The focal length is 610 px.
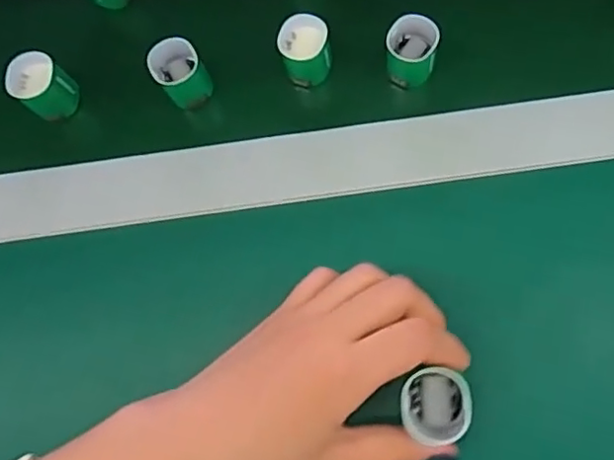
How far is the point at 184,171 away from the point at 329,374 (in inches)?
6.32

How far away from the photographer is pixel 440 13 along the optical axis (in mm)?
401

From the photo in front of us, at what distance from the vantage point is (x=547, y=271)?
0.410 metres

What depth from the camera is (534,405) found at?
1.319 ft

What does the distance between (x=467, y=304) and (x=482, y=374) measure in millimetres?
47

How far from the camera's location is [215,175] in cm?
35.6

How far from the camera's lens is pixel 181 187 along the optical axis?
1.190 feet

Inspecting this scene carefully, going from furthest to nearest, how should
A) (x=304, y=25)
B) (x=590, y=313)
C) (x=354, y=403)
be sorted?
(x=590, y=313) → (x=304, y=25) → (x=354, y=403)

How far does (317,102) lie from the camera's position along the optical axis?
1.323ft

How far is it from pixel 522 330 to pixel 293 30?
0.819 ft

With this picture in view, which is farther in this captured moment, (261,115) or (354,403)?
(261,115)

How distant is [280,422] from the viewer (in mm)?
262

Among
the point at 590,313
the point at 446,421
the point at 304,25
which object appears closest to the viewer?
the point at 446,421

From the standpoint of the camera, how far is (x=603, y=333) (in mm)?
387

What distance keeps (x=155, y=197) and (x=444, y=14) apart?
0.228 metres

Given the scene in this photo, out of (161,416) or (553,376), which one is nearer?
(161,416)

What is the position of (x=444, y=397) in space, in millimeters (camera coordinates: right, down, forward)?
(63, 75, 285)

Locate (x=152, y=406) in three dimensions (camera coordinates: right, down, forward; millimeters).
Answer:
(-67, 75, 283)

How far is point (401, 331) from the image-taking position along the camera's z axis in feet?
0.864

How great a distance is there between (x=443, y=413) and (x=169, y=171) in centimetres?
20.0

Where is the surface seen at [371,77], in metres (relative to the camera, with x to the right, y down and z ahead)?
(0.044, -0.105, 0.402)

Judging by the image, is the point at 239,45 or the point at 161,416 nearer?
the point at 161,416

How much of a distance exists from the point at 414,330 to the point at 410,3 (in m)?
0.244
